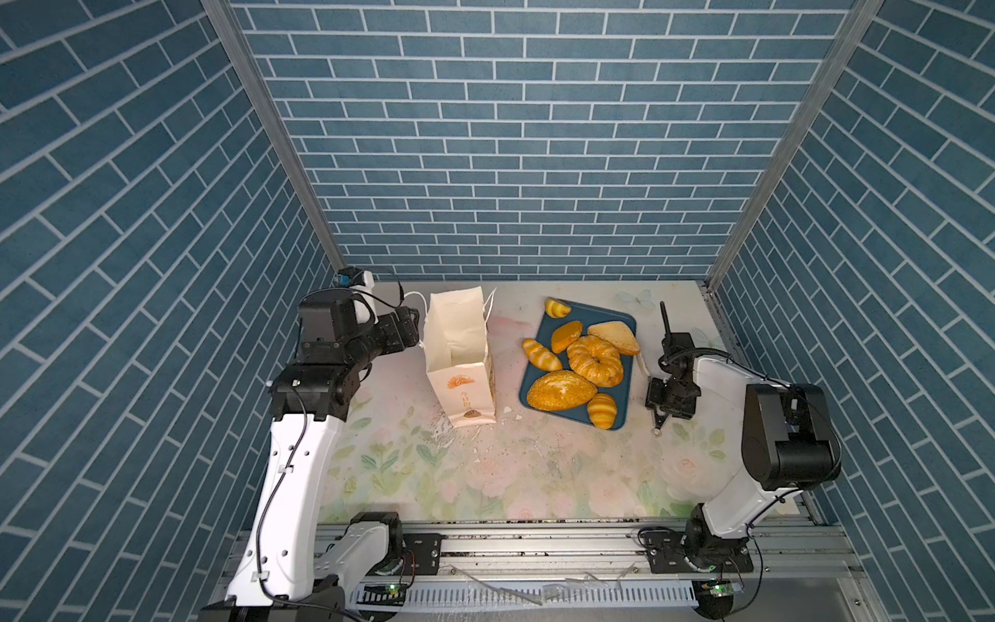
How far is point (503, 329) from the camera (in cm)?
113.1
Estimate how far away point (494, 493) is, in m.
0.827
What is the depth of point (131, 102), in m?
0.567
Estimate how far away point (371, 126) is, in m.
0.907
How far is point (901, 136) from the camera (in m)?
0.665
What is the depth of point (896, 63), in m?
0.682
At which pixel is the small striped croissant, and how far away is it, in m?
(602, 409), 0.910 m
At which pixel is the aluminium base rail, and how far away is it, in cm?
(492, 571), 74.3 cm
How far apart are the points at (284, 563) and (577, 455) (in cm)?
63.4
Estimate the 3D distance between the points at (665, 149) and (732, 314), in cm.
56.9
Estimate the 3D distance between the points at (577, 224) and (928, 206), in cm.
70.3
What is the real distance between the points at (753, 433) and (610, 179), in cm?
72.2
